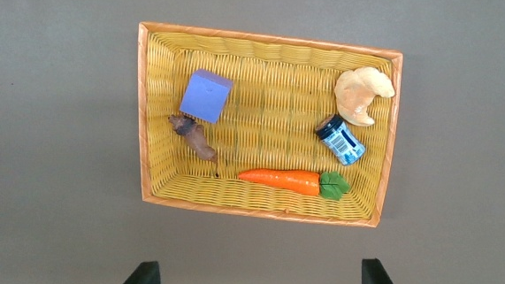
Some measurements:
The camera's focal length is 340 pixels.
> What's the straight-line gap from fingertip to the yellow basket @ (284,77), in cm? Use a full sentence.
The gap from the gripper tips to the yellow basket @ (284,77) is around 44 centimeters.
> Q: in the gripper's frame, how should the end effector translate to align with the purple cube @ (207,92), in cm? Use a full sentence.
The planar move that aligns the end effector with the purple cube @ (207,92) is 10 centimeters to the left and 9 centimeters up.
> Determine the axial distance between the fingertips and the carrot @ (299,180). Report lengths in cm. Use a full sentence.
In the gripper's forward direction, the gap from the tips to the carrot @ (299,180) measures 41 centimeters.
> left or right of the gripper, the carrot @ (299,180)? Use a full sentence.
To reach the carrot @ (299,180), the hand has to go right.
> What's the approach distance from the fingertips to the purple cube @ (207,92), in cm? Use a full sentence.
To be level with the purple cube @ (207,92), the gripper must still advance 36 centimeters.
